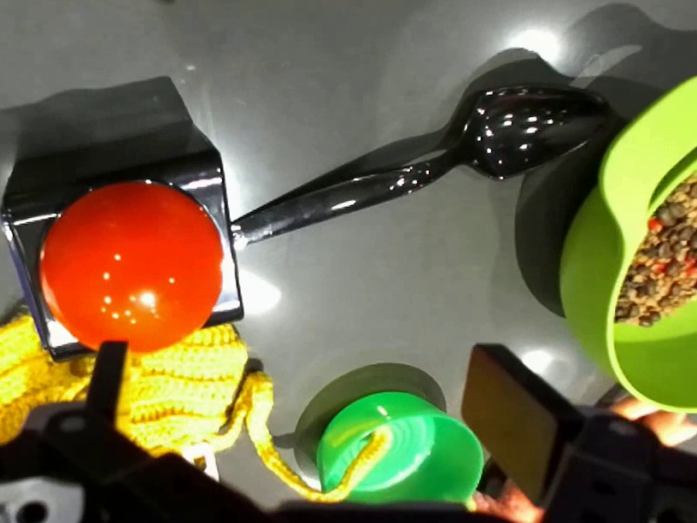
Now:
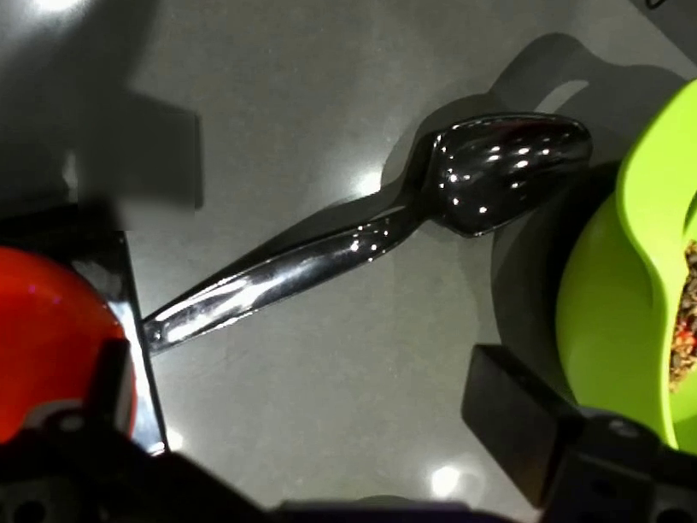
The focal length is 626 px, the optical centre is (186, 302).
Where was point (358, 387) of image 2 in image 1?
[388, 283]
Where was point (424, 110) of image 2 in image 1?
[476, 72]
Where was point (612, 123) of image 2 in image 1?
[658, 81]
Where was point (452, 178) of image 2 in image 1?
[488, 133]
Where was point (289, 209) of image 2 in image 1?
[349, 148]
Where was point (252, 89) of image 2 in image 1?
[330, 55]
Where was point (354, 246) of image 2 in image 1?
[400, 181]
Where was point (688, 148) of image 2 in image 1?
[670, 136]
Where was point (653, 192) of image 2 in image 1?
[630, 169]
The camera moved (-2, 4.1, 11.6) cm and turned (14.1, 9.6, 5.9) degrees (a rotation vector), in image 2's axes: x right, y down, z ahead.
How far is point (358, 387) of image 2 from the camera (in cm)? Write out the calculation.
In image 1: (388, 283)
Lens distortion: small
Without the rotation = (388, 283) rotated by (-14.1, -9.6, -5.9) degrees = (285, 422)
Parallax in x = 285 - 358 = -73 px
Pixels from centre = 285 - 186 = 99 px
Depth = (focal length × move right - pixels from centre × move ahead) / parallax = (626 × (-2) - 99 × 11.6) / (-73) = (-1252 - 1148.4) / (-73) = -2400.4 / (-73) = 32.9 cm
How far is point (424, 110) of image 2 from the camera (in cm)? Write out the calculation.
In image 1: (476, 72)
Lens distortion: small
Without the rotation = (476, 72) rotated by (-14.1, -9.6, -5.9) degrees = (329, 223)
Parallax in y = 223 - 110 = 113 px
Pixels from centre = 223 - 302 = -79 px
Depth = (focal length × move down - pixels from centre × move ahead) / parallax = (626 × 4.1 - (-79) × 11.6) / 113 = (2566.6 - (-916.4)) / 113 = 3483 / 113 = 30.8 cm
